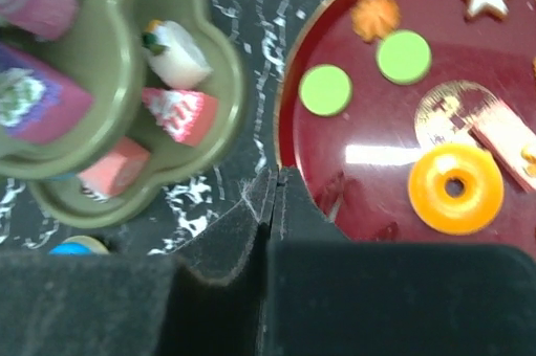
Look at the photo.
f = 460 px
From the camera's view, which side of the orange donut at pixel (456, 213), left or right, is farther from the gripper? Right
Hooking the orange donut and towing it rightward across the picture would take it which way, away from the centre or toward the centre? Away from the centre
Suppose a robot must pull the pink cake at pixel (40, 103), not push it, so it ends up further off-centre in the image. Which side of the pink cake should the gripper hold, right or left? Left
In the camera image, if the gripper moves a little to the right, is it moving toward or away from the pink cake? Away from
